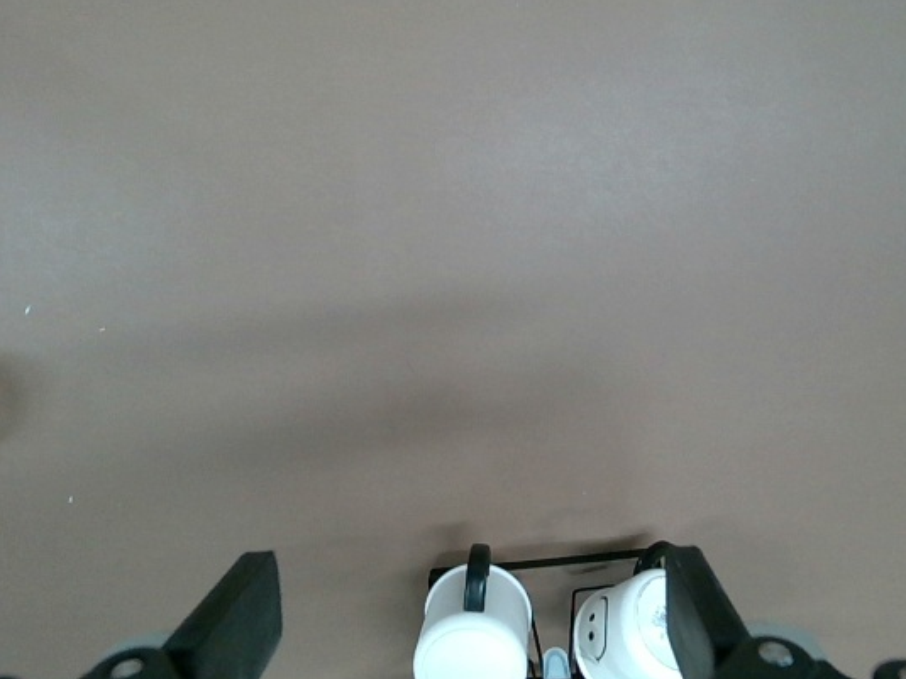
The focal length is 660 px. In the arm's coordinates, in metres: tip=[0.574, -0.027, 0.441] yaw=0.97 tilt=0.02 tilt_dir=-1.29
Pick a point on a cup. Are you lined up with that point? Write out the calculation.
Cup: at (469, 664)
Spot straight below the gripper: (508, 321)
Gap right in the image: about -0.030 m
Gap up in the image: about -0.236 m
Image right, in the arm's axes = (cos(yaw), sin(yaw)) = (cos(0.97), sin(0.97)) = (0.565, 0.825)
Image up, in the arm's axes = (-sin(yaw), cos(yaw)) = (-0.825, 0.565)
Move = gap right * image right + gap up * image up = -0.030 * (0.565, 0.825) + (-0.236) * (-0.825, 0.565) = (0.178, -0.158) m
Target = tip + move = (0.574, -0.027) + (0.178, -0.158) = (0.752, -0.185) m
Distance to move = sqrt(0.178^2 + (-0.158)^2) = 0.238 m
Lined up (within 0.02 m)? 0.238 >= 0.02, so no
